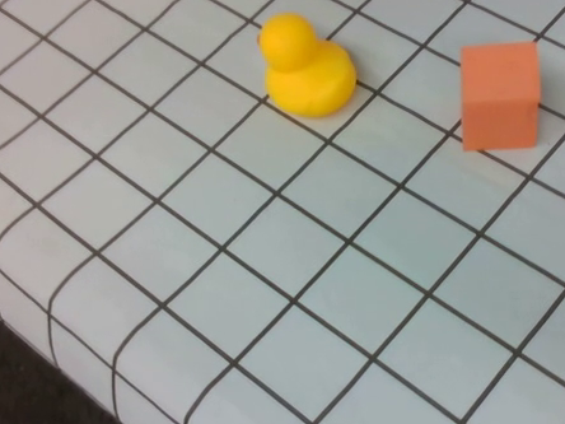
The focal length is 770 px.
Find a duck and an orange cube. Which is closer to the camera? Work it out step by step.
Duck: at (306, 68), depth: about 39.5 cm
Orange cube: at (500, 92), depth: about 35.5 cm
Compare the depths: 35.5 < 39.5
Closer: orange cube
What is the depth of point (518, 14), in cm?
42.7
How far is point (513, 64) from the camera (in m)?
0.361
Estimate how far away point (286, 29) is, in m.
0.387
